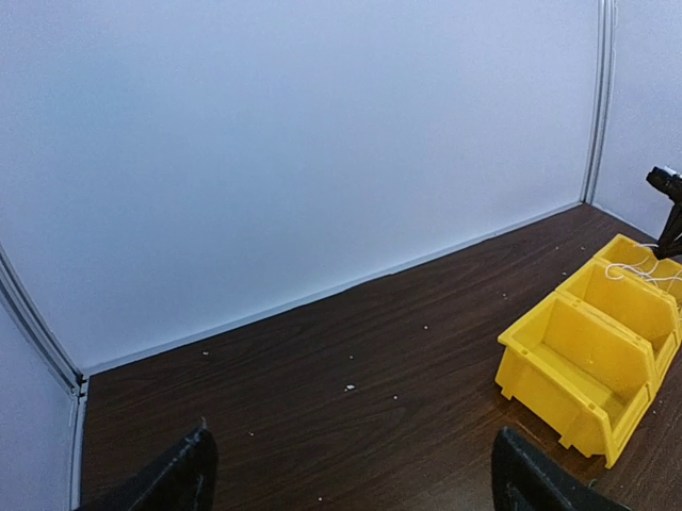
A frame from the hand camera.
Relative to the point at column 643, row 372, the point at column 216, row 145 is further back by 12cm.
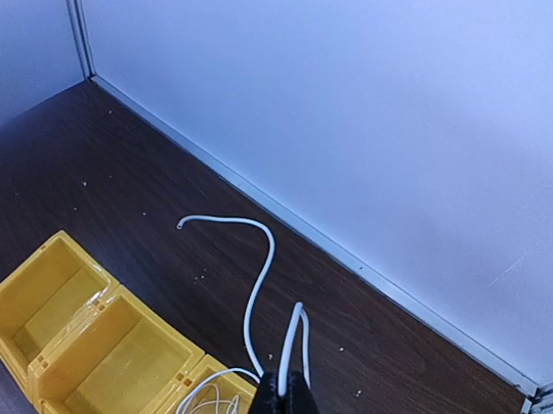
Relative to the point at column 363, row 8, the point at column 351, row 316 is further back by 14cm.
